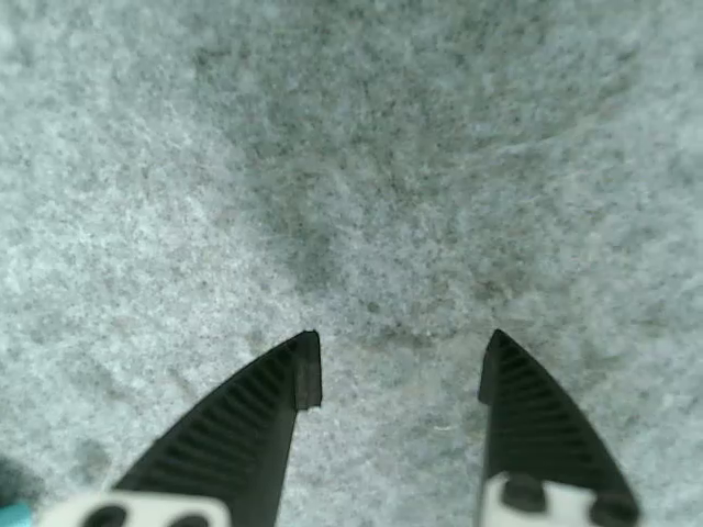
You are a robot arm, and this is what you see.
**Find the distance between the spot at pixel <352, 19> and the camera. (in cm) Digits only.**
10

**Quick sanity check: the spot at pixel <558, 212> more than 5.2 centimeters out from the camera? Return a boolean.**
True

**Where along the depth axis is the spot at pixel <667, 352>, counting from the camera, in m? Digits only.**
0.15

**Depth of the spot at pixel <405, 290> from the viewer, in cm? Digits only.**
13

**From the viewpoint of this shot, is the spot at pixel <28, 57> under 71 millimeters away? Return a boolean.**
False

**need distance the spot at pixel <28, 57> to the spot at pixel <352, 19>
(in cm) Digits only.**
7

